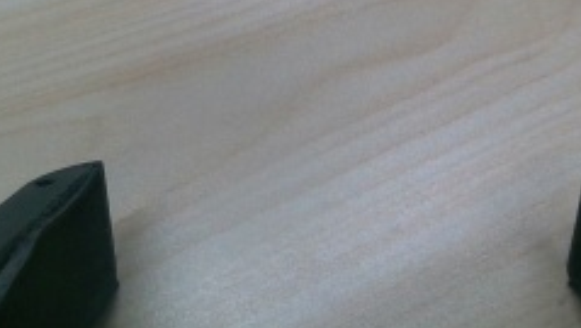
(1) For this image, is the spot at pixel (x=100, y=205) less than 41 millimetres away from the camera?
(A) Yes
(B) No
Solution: B
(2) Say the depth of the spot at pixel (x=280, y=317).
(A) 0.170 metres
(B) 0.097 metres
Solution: B
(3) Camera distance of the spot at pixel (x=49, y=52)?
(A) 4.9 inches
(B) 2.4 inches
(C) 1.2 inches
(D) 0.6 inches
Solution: A
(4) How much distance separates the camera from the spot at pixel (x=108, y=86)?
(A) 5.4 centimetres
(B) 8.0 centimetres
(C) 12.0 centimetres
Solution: C
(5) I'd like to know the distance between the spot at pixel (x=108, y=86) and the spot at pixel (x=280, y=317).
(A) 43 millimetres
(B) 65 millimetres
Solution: B
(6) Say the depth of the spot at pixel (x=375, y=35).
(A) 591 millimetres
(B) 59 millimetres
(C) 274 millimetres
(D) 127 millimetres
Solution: D
